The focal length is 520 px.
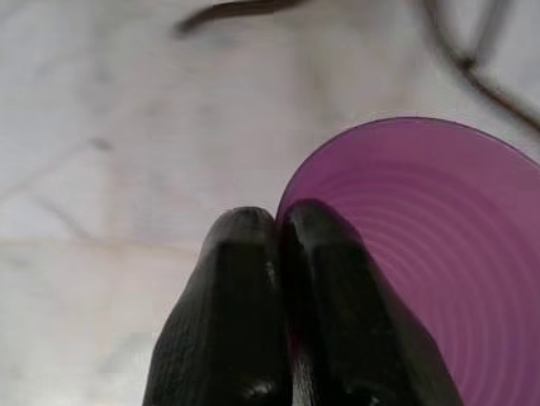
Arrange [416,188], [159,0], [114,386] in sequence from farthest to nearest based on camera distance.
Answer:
1. [159,0]
2. [114,386]
3. [416,188]

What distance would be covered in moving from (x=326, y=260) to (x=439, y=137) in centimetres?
7.1

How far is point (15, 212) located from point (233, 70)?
0.424 m

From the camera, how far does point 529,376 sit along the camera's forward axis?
11.5cm

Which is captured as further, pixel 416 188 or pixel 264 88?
pixel 264 88

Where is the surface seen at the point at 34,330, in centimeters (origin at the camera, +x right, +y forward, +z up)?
(-36.1, 77.2, -19.6)

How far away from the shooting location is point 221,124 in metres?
0.818

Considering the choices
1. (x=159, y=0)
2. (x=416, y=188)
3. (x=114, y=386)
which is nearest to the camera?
(x=416, y=188)

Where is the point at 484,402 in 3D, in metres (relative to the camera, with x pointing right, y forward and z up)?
(0.047, 0.116, -0.044)

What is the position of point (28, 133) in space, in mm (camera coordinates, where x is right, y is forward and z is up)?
(-405, 836, 116)

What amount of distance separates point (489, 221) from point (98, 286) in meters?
0.734

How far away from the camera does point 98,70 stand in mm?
851

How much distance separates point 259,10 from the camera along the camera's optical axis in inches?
33.70

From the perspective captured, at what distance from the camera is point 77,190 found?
810mm

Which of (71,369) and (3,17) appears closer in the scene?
(71,369)

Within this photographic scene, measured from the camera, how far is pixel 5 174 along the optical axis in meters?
0.824

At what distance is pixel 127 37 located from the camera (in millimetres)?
862

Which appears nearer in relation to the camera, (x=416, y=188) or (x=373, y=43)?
(x=416, y=188)

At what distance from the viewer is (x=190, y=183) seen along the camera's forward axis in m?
0.801

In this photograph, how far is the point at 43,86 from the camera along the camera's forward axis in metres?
0.852

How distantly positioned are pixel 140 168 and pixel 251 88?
0.221 m

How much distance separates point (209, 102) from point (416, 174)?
0.728m

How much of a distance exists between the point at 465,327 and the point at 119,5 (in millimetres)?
895
